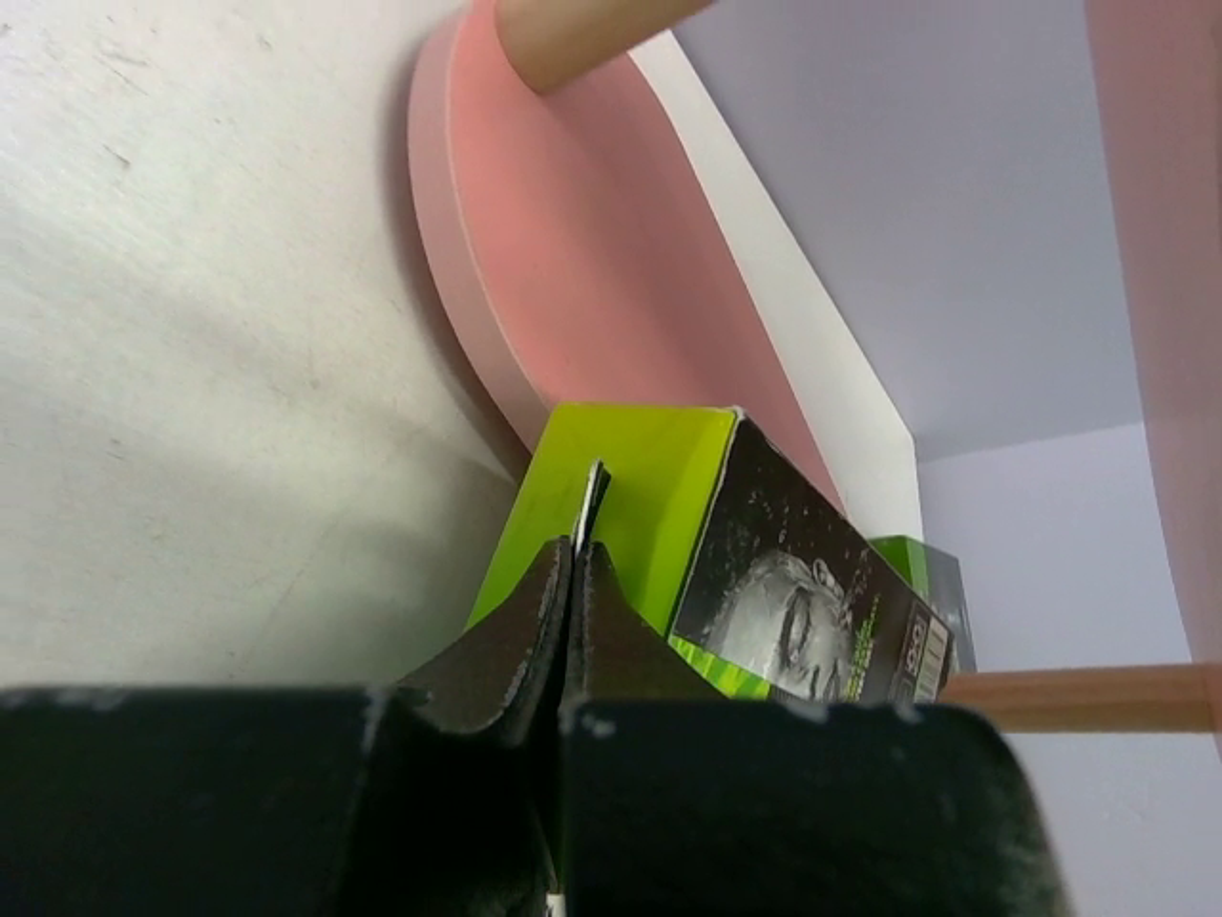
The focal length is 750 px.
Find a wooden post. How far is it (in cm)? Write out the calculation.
Position in the image: (1138, 698)
Opposite edges: (1080, 669), (1080, 730)
Size in pixels = 730 - 669 = 61 px
Actual size ≈ 2.8 cm
Depth = focal length * actual size / size in pixels = 750 * 2.8 / 61 = 34.4 cm
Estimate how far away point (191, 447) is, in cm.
15.2
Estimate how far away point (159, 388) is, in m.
0.148
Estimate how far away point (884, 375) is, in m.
0.724
